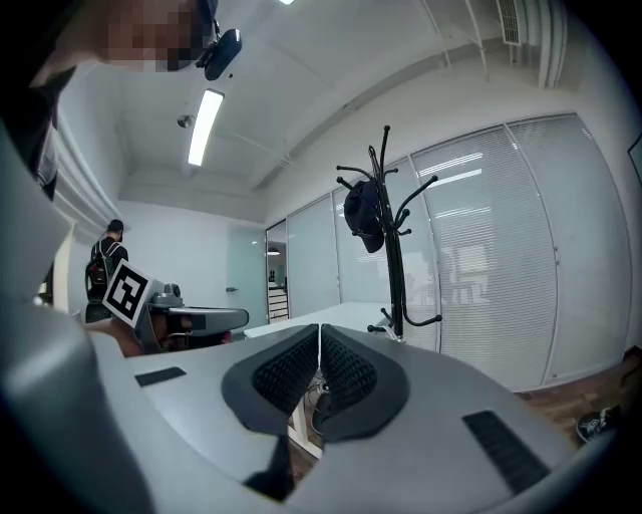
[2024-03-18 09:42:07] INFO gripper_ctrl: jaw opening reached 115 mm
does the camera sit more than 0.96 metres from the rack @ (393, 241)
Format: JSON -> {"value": false}
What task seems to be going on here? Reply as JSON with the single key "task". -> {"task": "hanging a cap on a stand or taking it off"}
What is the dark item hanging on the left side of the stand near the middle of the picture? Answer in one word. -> Cap
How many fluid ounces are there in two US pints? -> There are 32 US fluid ounces in two US pints.
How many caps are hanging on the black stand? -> Just one
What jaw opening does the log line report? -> 115 mm
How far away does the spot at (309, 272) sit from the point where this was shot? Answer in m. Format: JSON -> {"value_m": 2.07}
